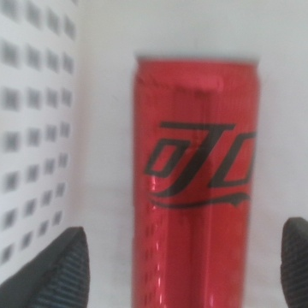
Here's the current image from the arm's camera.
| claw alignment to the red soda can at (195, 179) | right: 0.5 cm; up: 0.3 cm |
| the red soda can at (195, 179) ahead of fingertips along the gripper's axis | 4.8 cm |
